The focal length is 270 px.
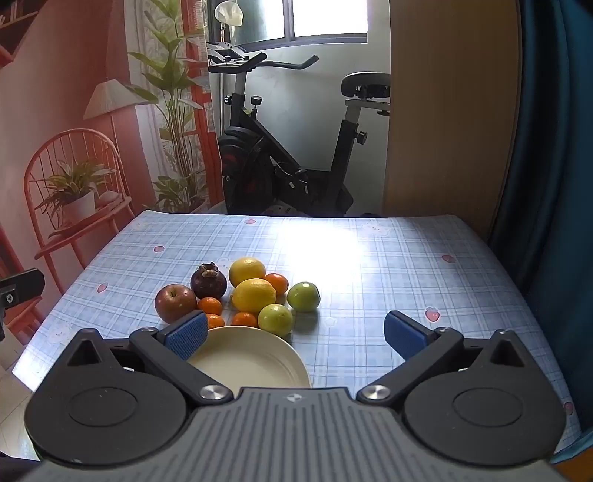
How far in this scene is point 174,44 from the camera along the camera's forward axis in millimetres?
826

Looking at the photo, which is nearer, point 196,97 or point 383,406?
point 383,406

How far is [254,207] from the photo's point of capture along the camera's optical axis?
1394 mm

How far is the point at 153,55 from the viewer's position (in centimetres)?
77.8

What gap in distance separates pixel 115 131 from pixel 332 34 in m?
1.155

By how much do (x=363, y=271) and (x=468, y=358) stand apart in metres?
0.402

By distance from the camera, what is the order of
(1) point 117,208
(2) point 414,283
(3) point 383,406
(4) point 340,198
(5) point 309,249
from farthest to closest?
(4) point 340,198 > (1) point 117,208 > (5) point 309,249 > (2) point 414,283 > (3) point 383,406

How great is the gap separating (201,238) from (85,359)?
1.778 feet

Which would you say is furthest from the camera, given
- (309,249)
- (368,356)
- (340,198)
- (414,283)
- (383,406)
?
(340,198)

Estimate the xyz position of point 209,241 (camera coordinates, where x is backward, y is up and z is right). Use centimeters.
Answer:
(-57.5, 0.5, -17.9)

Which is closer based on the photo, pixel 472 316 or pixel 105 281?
pixel 472 316

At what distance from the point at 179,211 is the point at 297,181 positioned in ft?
1.793

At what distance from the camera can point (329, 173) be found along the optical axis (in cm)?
112.5

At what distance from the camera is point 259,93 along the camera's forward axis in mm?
1349

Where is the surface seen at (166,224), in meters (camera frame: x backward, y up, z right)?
(-0.651, 0.051, -0.321)

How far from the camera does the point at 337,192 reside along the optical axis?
1148 mm

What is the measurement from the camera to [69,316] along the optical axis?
1.280 feet

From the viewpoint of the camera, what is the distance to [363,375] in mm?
306

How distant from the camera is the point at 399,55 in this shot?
0.499 metres

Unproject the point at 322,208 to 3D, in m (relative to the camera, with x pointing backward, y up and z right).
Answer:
(-1.212, 0.156, 0.127)

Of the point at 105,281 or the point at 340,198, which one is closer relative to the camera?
the point at 105,281

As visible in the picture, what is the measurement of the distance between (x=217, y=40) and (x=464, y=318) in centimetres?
182.0

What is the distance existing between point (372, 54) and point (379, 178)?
0.600 meters
